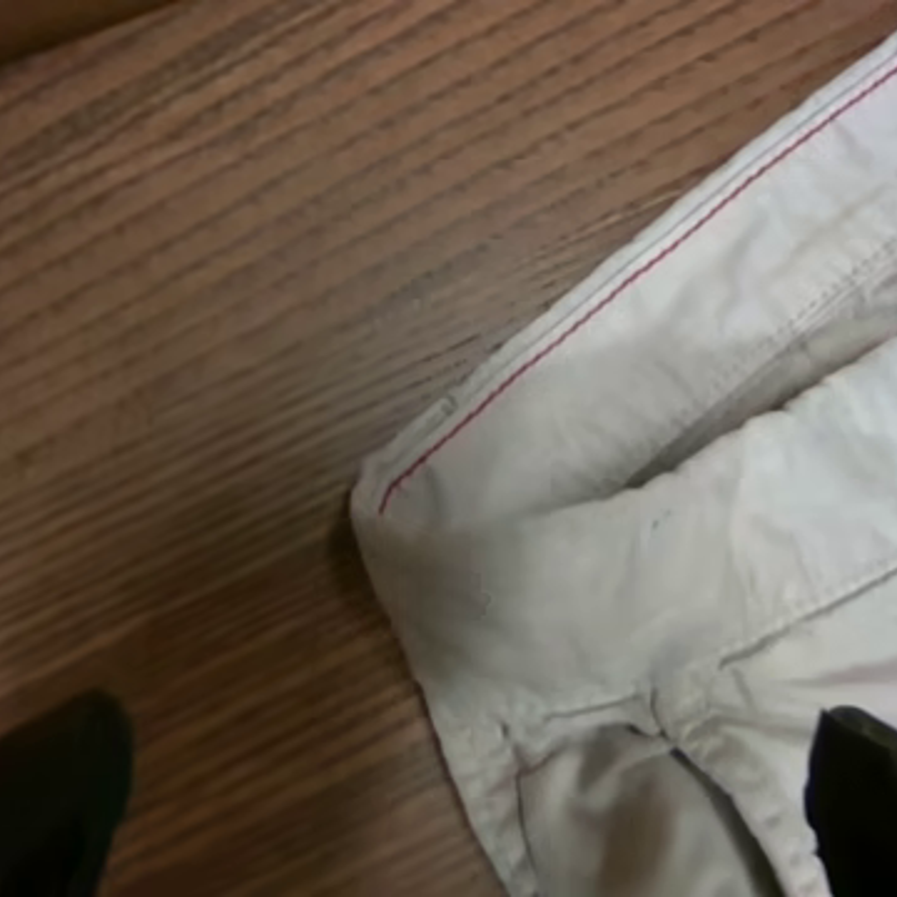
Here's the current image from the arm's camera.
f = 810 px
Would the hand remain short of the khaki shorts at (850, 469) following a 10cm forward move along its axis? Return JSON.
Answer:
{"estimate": false}
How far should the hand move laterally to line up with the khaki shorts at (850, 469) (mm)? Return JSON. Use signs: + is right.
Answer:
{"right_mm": 79}
